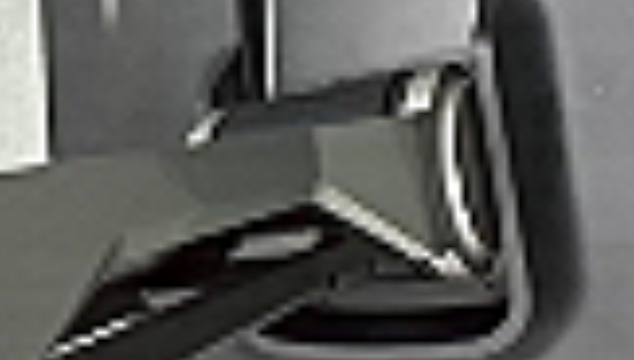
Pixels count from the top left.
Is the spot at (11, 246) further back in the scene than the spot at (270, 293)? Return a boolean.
false

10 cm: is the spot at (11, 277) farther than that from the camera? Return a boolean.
true

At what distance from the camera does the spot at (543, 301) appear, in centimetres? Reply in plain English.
Roughly 40.6 cm from the viewpoint.

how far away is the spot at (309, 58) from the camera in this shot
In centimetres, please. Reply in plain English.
About 54.7 cm.

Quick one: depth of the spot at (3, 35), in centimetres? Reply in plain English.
109.2 cm from the camera.

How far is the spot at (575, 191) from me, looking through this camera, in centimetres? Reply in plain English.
Its depth is about 39.5 cm.

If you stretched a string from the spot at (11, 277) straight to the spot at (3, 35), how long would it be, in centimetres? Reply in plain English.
About 102.9 cm apart.

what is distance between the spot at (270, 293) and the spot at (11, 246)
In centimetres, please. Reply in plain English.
Estimated: 15.9 cm.

